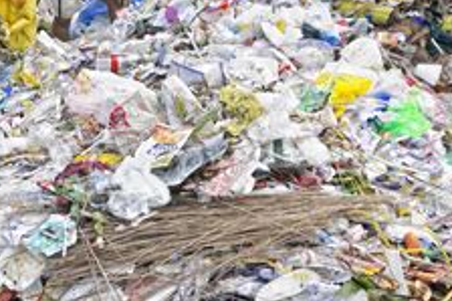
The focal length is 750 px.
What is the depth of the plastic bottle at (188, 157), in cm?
277.3
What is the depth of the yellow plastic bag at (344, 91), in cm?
373.2
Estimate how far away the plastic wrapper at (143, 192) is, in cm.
261.7
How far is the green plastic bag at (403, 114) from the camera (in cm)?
354.9
